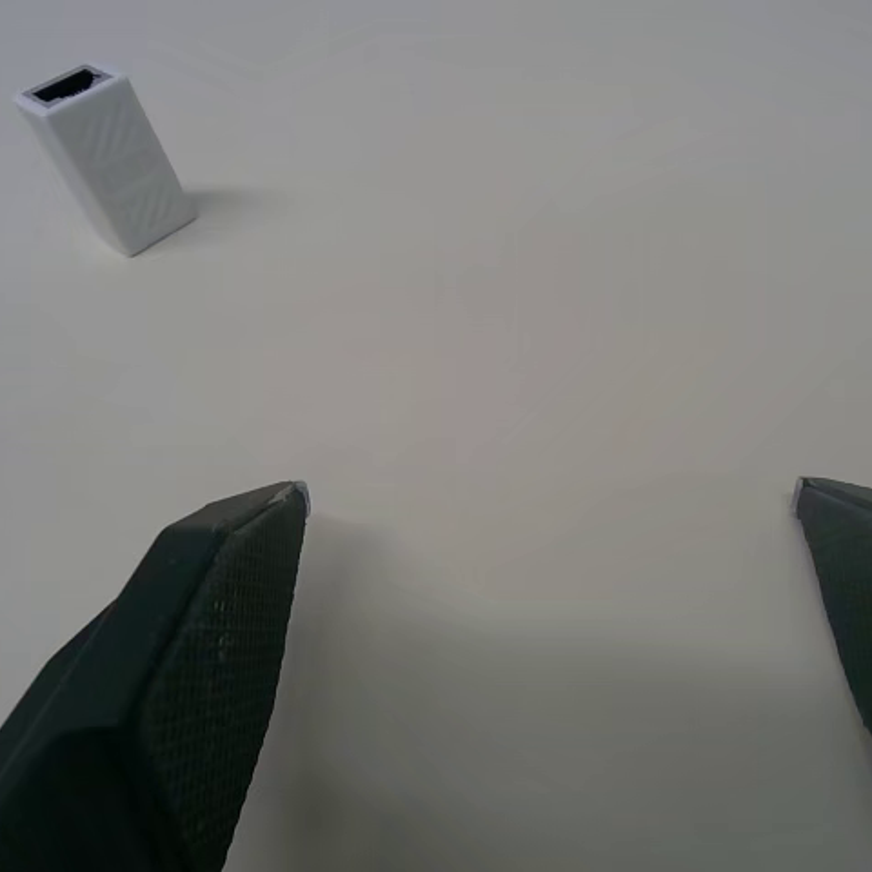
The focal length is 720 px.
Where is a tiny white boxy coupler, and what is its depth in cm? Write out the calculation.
Location: (106, 158)
Opposite edges: (65, 182), (151, 129)
Size in pixels = √((151 − 65)² + (182 − 129)²) = 101 px
Real size ≈ 2.0 cm
Distance = focal length × real size ÷ size in pixels = 720 × 2.0 ÷ 101 = 14.3 cm
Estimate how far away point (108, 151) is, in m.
0.143
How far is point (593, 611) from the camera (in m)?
0.098
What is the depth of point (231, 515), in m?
0.080
